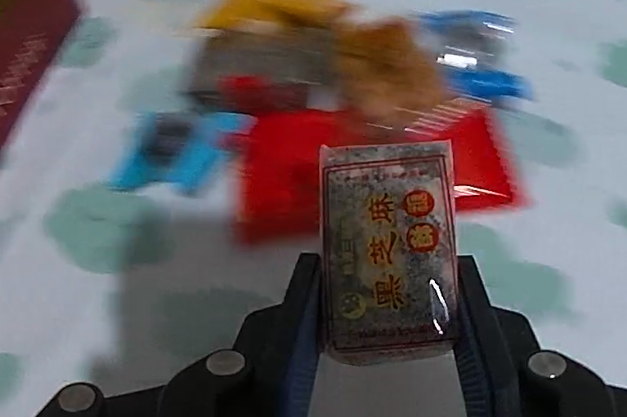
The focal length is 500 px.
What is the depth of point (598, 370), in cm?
15.2
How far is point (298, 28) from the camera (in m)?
0.225
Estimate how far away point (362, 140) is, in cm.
18.2
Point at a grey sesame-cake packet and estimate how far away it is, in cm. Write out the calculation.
Position in the image: (390, 253)
Edge pixels: (321, 256), (456, 250)
Span in pixels = √((456 - 321)² + (256 - 250)²) = 135 px
Real span ≈ 3.0 cm
Distance = focal length × real span / span in pixels = 500 × 3.0 / 135 = 11.1 cm
